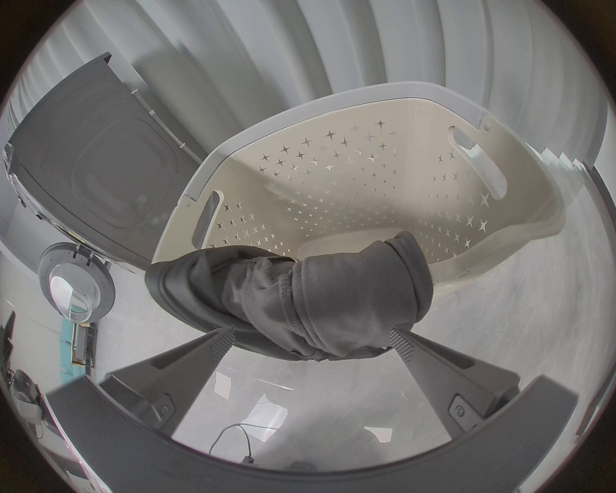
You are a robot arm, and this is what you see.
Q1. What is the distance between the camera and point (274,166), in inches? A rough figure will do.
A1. About 11 in from the camera.

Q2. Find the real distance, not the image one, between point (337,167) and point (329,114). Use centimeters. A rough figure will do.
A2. Somewhere around 10 cm.

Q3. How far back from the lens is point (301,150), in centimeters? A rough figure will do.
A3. 26 cm, roughly.

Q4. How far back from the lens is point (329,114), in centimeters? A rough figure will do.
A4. The camera is 21 cm from point (329,114).

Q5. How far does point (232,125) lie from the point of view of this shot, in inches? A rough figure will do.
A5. 21 in or so.

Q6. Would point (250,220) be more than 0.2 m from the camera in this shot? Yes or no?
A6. yes

